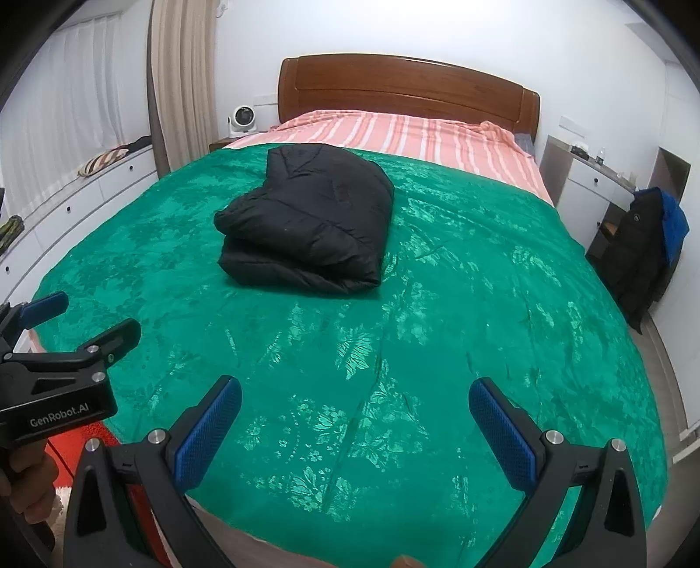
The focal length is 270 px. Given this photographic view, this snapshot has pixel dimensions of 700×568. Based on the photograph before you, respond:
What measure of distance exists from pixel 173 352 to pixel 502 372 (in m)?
0.455

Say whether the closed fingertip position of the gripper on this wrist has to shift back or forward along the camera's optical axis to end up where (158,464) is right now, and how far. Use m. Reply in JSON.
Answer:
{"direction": "back", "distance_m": 0.077}

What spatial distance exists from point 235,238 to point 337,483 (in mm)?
357

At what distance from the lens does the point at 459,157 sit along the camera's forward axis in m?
1.224

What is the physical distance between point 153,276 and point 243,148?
1.035 meters

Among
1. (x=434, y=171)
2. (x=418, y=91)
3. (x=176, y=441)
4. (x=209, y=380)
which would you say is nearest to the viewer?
(x=176, y=441)

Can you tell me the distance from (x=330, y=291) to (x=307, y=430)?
0.208m

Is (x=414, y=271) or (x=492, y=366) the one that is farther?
(x=414, y=271)

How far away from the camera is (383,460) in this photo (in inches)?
9.31

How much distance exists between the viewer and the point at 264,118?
6.243 feet

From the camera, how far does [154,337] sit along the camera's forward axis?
33.2cm

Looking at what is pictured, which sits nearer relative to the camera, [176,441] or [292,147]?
[176,441]

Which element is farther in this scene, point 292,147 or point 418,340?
point 292,147

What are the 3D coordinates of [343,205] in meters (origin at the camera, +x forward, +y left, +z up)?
(0.421, 0.015, 0.150)

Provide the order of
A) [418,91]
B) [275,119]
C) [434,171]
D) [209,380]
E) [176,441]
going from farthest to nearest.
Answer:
1. [275,119]
2. [418,91]
3. [434,171]
4. [209,380]
5. [176,441]

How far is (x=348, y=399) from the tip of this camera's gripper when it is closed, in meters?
0.177

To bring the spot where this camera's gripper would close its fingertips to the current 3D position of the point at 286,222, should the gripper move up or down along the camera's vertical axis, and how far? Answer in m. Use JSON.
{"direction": "up", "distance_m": 0.144}

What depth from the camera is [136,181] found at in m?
1.524

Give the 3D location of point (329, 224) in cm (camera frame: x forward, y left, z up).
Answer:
(38.9, 3.4, 10.8)

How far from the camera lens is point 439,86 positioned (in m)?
1.325

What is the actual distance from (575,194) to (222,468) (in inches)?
78.23

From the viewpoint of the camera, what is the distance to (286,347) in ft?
1.101

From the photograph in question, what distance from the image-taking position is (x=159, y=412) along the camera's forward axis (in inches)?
9.86

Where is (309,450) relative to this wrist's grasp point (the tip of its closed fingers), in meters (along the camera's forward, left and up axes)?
(0.113, 0.046, -0.118)

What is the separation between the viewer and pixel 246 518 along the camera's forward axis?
0.590 ft

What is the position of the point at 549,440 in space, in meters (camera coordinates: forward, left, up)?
(0.063, -0.065, -0.047)

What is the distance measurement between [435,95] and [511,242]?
56.95 inches
